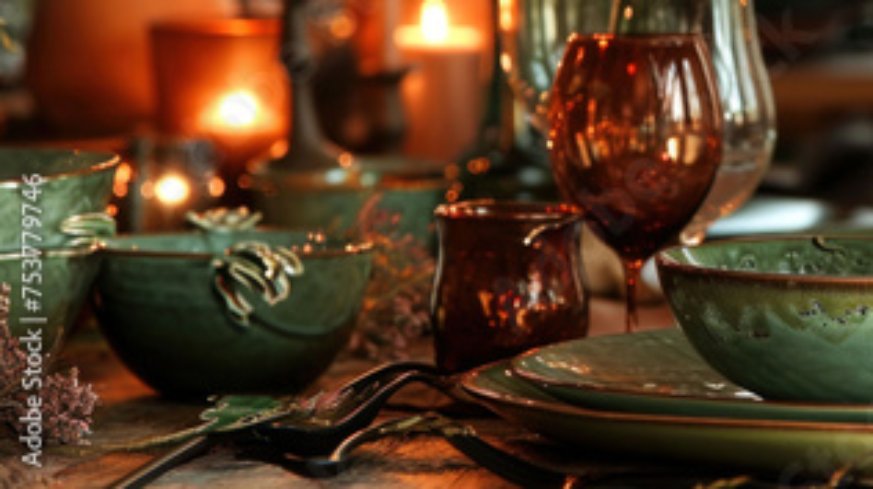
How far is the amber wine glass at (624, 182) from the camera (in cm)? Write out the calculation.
Edge pixels: (631, 36), (631, 331)
True span ≈ 14.4 cm
Span in pixels = 331 − 36 = 295 px
Focal length ≈ 3270 px
Distance from the camera = focal length × true span / span in pixels = 3270 × 14.4 / 295 = 159.6 cm
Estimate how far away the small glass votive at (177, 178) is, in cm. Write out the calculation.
Edge pixels: (115, 187), (225, 187)
True span ≈ 6.2 cm
Span in pixels = 225 − 115 = 110 px
Distance from the camera = focal length × true span / span in pixels = 3270 × 6.2 / 110 = 184.3 cm
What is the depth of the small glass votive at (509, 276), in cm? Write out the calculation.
Edge pixels: (462, 200), (461, 372)
True span ≈ 8.4 cm
Span in pixels = √((462 − 461)² + (372 − 200)²) = 172 px
Distance from the camera = focal length × true span / span in pixels = 3270 × 8.4 / 172 = 159.7 cm
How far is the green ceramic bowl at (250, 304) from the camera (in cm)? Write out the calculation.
Edge pixels: (94, 311), (363, 304)
True span ≈ 13.0 cm
Span in pixels = √((363 − 94)² + (311 − 304)²) = 269 px
Distance from the camera = focal length × true span / span in pixels = 3270 × 13.0 / 269 = 158.0 cm
